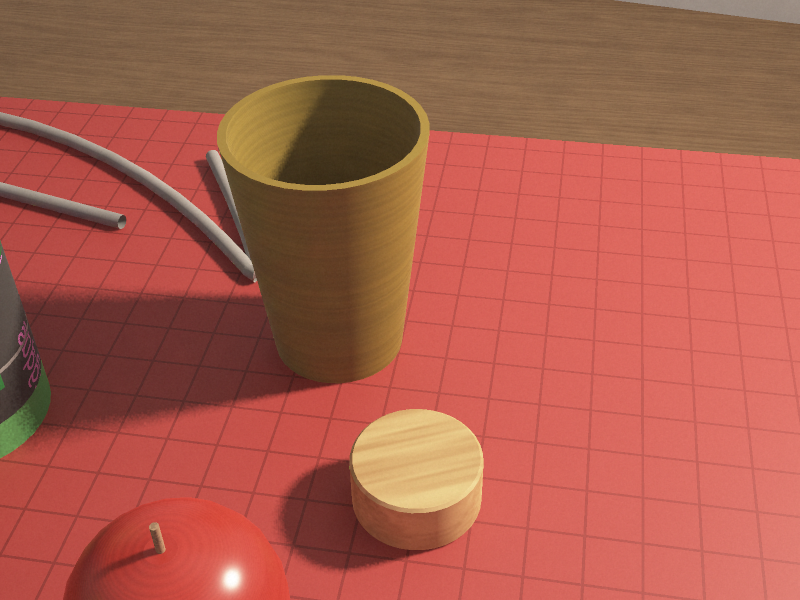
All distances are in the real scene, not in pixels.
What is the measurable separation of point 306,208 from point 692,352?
0.555 ft

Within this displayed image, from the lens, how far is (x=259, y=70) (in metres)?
2.257

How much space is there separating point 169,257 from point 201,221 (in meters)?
0.022

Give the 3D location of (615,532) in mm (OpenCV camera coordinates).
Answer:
(71, 76, 343)

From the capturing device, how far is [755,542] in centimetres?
33.9

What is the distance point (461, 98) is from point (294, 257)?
1860 mm

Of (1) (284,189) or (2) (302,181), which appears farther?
(2) (302,181)

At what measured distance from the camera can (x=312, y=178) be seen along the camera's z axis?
0.396 meters

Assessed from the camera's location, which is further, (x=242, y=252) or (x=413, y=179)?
(x=242, y=252)

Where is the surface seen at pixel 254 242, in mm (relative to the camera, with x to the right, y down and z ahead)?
(-50, -20, 356)

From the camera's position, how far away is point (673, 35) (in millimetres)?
2345

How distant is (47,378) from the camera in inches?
15.64

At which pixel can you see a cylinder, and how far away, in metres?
[416, 479], 0.334 metres

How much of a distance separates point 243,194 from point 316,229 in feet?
0.088

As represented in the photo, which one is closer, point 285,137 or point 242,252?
point 285,137

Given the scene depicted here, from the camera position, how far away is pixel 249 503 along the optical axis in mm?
355

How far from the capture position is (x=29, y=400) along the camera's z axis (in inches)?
14.68

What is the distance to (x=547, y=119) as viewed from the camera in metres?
2.091
